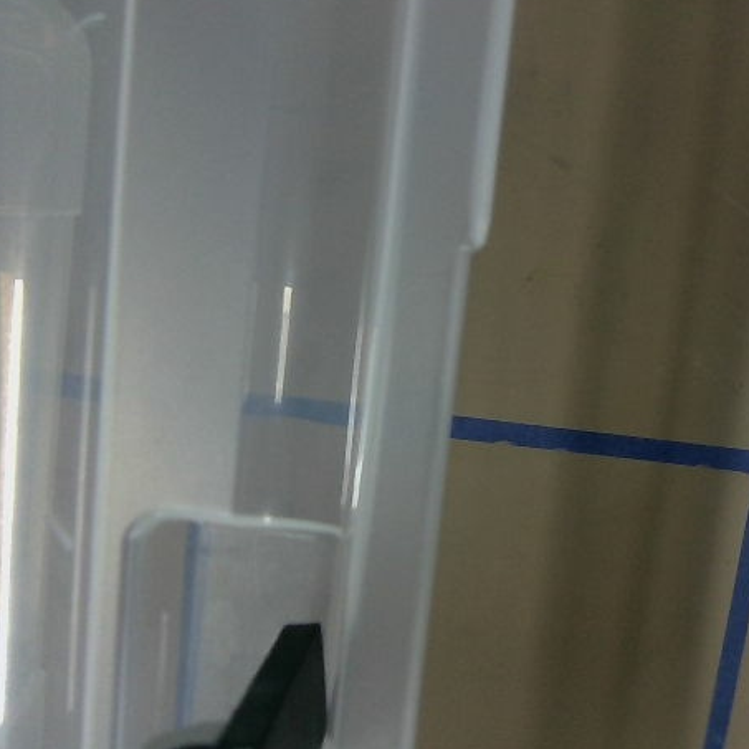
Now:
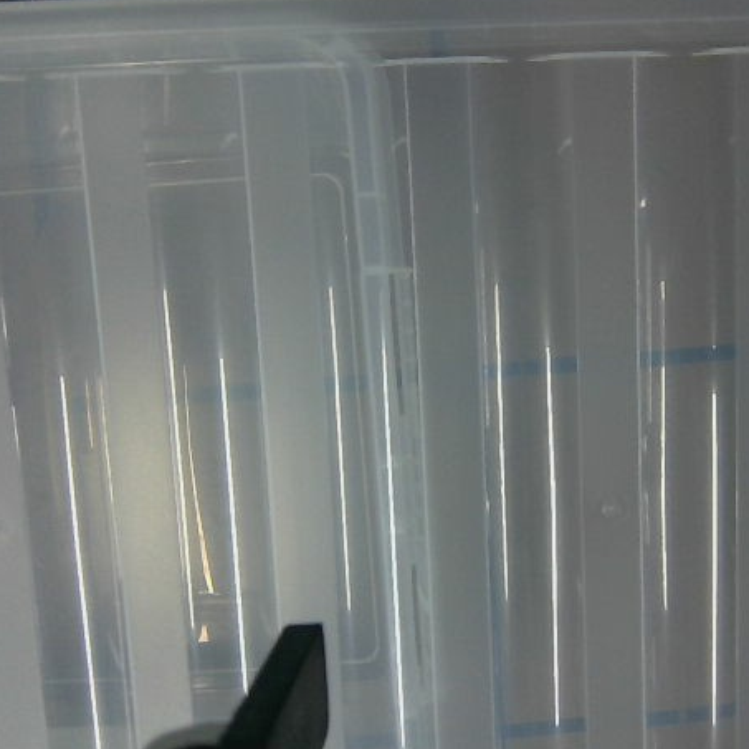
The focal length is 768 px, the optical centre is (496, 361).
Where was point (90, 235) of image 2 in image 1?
out of view
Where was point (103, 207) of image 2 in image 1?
out of view
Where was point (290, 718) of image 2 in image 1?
on the gripper
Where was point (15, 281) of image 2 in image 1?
out of view
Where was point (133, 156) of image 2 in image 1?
out of view
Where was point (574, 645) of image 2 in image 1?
out of view
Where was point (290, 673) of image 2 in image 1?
on the gripper
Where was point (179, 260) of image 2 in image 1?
out of view
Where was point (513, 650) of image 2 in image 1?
out of view
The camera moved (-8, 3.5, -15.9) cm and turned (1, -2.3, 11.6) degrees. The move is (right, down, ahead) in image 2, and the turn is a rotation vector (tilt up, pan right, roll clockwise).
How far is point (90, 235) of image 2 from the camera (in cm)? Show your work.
Same point in image 1: out of view, so can't triangulate
Depth by eye ≈ 45.7 cm
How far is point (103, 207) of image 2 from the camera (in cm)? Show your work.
Same point in image 1: out of view, so can't triangulate
Depth by eye ≈ 45.5 cm
